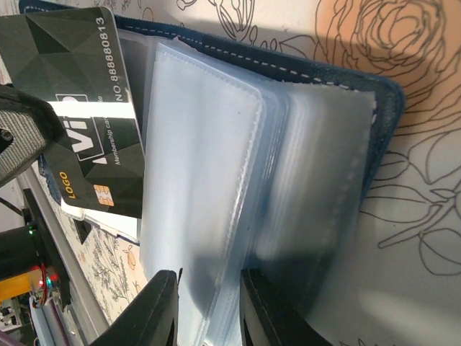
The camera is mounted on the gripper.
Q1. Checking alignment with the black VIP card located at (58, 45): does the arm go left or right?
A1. Left

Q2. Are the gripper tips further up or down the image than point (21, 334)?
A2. Up

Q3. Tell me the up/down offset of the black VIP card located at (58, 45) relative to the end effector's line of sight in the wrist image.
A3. Up: 6.7 centimetres

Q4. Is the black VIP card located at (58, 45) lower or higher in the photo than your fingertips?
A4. Higher

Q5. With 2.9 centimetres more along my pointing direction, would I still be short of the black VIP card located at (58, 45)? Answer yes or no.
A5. Yes

